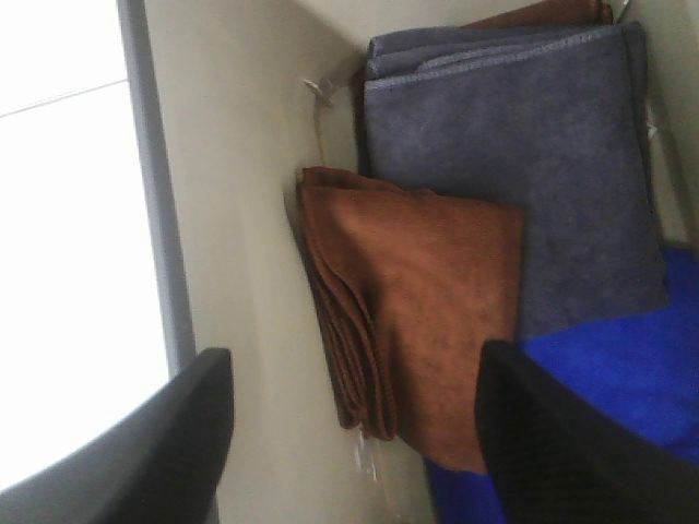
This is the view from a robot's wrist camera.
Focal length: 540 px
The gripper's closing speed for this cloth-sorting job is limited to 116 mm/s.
**Measure how far the folded brown towel near (421, 322) and the folded grey towel near (513, 143) are from each other. Answer in mm.**
122 millimetres

**Work out how far the blue towel near (611, 394) is from the camera's viewpoint. Answer in mm.**
318 millimetres

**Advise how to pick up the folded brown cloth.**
Pinch its folded layers together gently

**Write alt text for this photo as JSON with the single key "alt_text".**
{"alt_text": "Folded brown, grey and blue cloths in a pale container, with dark gripper fingers in the foreground"}

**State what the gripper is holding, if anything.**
Nothing visible

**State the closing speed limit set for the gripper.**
The gripper's closing speed is limited to 116 mm/s.

**Is pixel (150, 481) in front of the folded brown towel near (421, 322), as seen from the camera?**
yes

**How far from the camera would you say the folded grey towel near (513, 143) is? Answer in mm.**
327 millimetres

